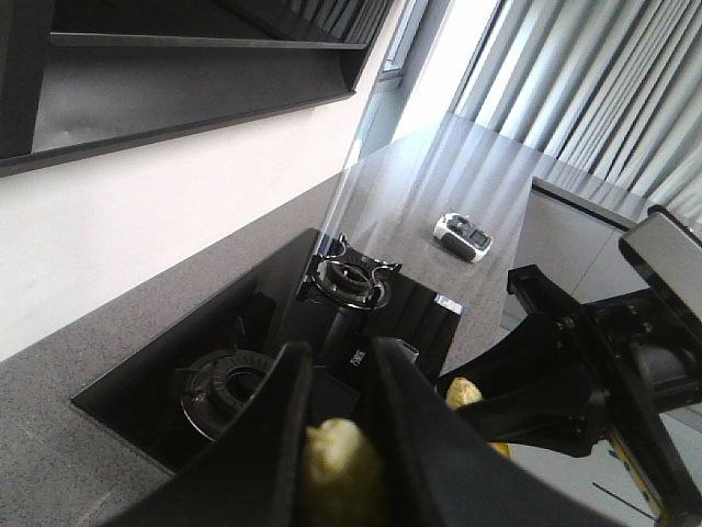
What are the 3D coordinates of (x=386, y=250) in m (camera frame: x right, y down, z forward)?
(0.114, 0.028, 1.283)

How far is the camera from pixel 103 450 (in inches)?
23.97

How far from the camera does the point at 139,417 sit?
0.657 m

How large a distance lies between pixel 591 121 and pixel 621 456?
327.4cm

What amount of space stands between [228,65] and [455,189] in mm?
1342

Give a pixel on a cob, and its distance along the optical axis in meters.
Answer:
[341, 473], 0.089 meters

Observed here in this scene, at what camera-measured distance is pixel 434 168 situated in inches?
82.26

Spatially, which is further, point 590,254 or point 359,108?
point 590,254

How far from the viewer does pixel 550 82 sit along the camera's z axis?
3.190 metres

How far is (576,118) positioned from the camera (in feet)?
10.481

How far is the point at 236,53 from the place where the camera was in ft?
2.404

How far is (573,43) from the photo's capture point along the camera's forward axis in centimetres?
307.6

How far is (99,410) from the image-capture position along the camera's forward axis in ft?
2.119

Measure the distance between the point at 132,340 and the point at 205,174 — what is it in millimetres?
293

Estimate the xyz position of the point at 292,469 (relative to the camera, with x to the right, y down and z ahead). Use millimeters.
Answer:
(-6, 30, 71)

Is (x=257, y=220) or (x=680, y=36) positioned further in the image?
(x=680, y=36)

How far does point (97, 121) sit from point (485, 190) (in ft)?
5.685

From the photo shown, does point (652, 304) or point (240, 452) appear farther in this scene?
point (652, 304)
